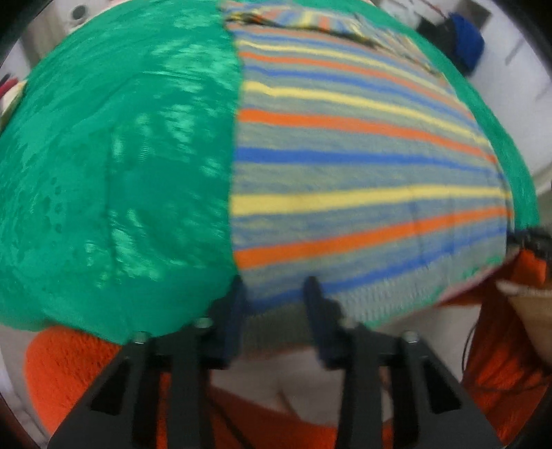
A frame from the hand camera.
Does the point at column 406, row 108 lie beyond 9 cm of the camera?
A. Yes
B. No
A

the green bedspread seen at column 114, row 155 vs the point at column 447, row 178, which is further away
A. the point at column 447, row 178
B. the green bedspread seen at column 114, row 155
A

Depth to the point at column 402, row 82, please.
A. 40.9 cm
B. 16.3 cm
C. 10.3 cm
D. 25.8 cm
B

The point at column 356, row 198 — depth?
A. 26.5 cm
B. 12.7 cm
B

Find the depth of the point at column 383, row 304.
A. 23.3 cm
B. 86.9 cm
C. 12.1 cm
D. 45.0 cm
C

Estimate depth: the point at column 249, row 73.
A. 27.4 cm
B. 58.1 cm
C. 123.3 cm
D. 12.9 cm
D

